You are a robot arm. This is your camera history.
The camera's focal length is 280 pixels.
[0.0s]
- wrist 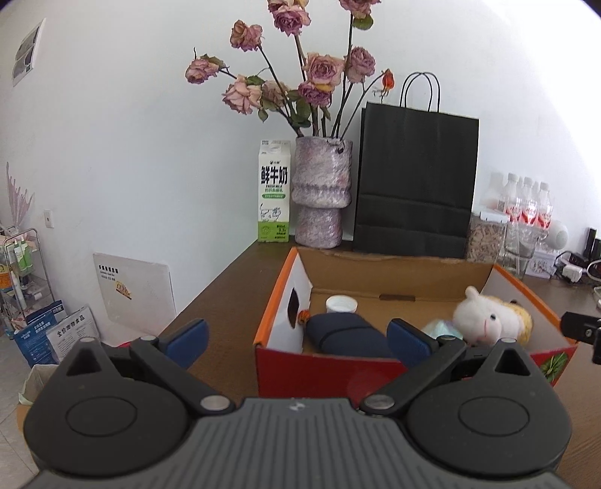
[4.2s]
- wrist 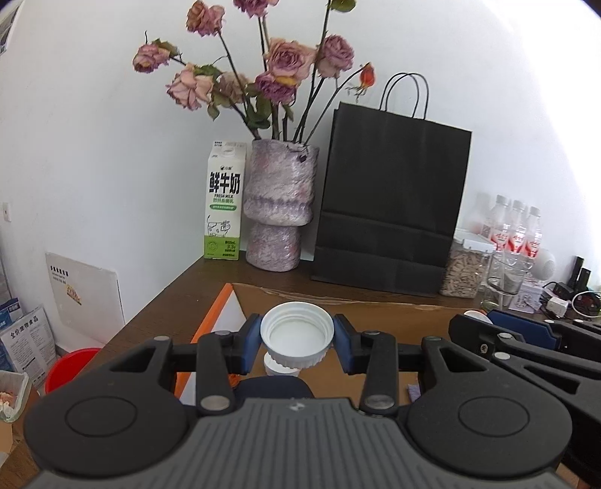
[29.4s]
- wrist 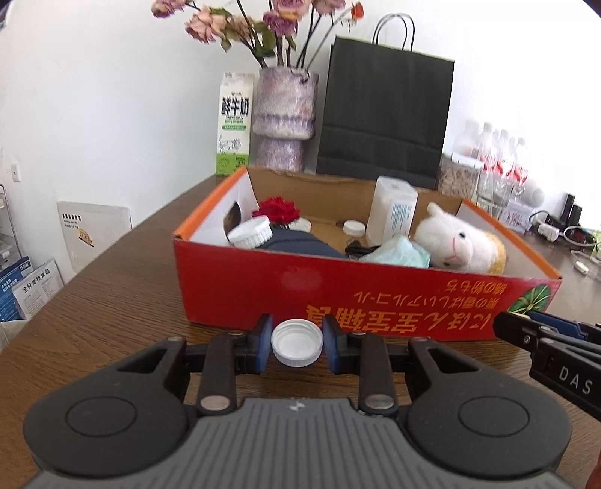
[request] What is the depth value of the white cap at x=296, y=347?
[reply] approx. 129 millimeters
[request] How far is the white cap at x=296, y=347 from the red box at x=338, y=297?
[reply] approx. 57 millimeters
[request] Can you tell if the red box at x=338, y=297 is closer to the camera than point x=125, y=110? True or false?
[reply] true
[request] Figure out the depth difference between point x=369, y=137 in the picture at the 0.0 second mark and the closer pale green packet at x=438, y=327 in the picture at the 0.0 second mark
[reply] approx. 296 millimeters
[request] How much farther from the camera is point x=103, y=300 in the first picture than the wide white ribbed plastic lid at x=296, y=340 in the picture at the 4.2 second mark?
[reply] 884 millimeters
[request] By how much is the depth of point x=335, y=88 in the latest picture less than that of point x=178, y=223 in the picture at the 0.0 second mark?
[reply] 324 millimeters
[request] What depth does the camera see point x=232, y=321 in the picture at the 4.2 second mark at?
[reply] approx. 290 millimeters
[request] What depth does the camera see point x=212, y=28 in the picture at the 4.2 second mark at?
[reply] approx. 335 millimeters
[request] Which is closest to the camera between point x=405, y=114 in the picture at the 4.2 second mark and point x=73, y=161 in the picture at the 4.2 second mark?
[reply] point x=405, y=114 in the picture at the 4.2 second mark
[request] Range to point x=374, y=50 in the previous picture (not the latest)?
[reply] approx. 474 millimeters
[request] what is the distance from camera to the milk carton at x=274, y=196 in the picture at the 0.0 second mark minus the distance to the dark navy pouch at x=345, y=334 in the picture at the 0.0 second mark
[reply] approx. 359 millimeters
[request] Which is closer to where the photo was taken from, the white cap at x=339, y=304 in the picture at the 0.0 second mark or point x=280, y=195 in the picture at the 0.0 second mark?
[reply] the white cap at x=339, y=304 in the picture at the 0.0 second mark
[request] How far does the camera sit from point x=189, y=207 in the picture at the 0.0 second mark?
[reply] approx. 784 millimeters
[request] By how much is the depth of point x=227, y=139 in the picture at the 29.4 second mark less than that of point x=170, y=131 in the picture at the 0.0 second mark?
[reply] 156 millimeters
